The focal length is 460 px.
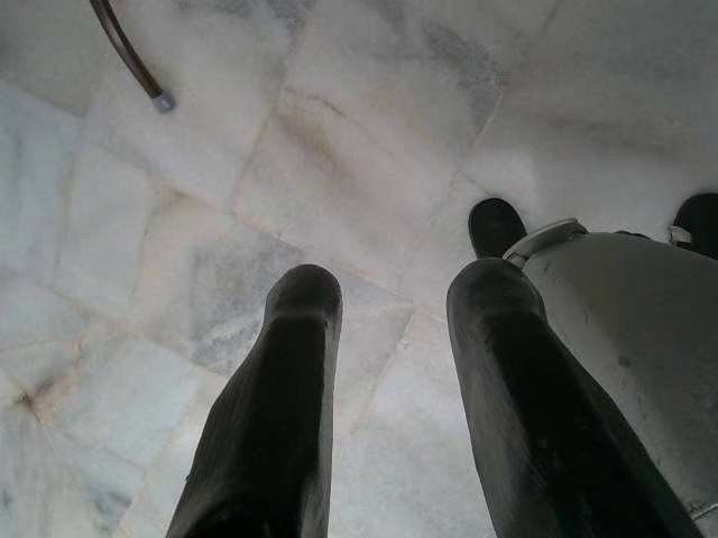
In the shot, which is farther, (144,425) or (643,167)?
(144,425)

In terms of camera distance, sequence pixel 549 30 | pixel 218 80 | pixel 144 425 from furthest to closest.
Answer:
pixel 144 425 → pixel 218 80 → pixel 549 30

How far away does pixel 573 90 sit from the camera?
0.52 metres

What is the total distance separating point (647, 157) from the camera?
20.43 inches

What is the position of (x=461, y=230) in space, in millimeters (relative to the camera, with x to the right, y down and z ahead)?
(124, -47, 569)

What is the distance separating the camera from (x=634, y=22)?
1.636 feet

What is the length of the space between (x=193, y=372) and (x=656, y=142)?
66.9cm

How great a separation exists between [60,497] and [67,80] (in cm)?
65.5

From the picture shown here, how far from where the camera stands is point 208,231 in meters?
0.63

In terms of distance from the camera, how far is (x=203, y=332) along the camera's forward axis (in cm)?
65.5

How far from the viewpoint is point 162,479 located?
70.8 cm

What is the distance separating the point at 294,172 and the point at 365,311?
204 millimetres

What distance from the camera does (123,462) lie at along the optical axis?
0.72m

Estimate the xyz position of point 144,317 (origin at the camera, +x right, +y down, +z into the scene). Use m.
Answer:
(-0.320, 0.073, 0.670)

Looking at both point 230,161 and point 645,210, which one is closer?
point 645,210

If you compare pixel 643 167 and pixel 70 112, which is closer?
pixel 643 167

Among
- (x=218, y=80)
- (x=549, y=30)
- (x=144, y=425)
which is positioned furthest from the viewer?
(x=144, y=425)

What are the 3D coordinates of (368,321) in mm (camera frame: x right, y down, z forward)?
(8, 71, 612)

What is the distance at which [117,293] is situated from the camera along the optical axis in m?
0.67

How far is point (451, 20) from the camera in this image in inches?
20.88

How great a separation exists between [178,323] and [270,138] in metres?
0.30

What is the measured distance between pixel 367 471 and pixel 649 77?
0.61 metres

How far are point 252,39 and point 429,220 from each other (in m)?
0.32
